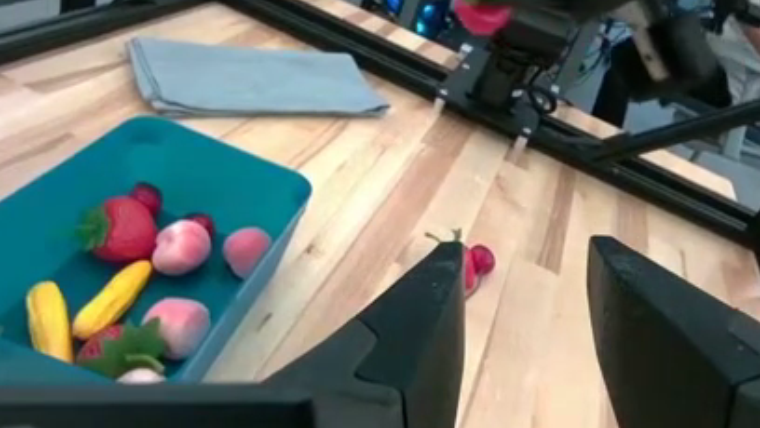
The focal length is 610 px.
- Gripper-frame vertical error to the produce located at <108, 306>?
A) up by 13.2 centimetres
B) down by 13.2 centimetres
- B
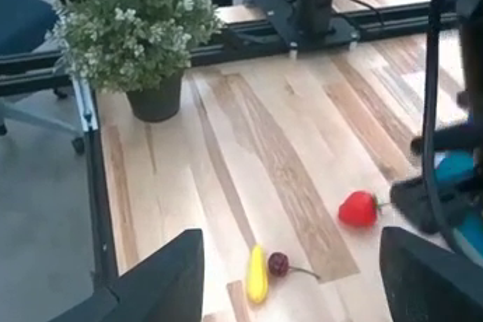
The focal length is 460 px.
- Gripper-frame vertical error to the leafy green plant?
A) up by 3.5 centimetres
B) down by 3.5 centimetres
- A
